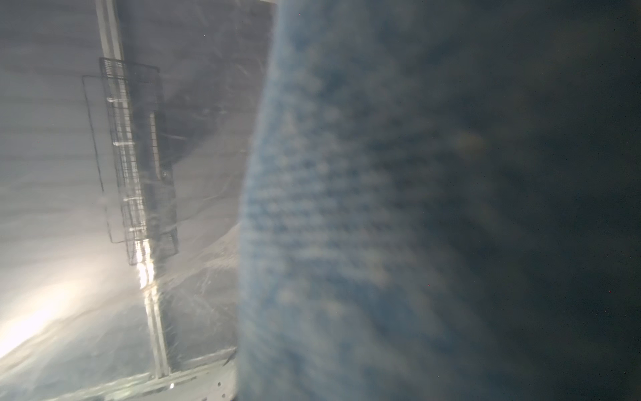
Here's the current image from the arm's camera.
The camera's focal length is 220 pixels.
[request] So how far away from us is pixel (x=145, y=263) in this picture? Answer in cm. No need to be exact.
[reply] I'd say 59 cm.
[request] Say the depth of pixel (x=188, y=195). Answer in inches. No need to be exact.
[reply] 23 in, roughly.
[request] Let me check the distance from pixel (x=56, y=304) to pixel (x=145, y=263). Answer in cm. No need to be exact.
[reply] Around 21 cm, point to point.
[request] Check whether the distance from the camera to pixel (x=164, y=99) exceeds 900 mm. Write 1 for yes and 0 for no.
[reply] 0
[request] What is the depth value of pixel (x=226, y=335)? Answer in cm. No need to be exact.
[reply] About 71 cm from the camera.
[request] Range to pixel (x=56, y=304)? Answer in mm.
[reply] The depth is 544 mm.
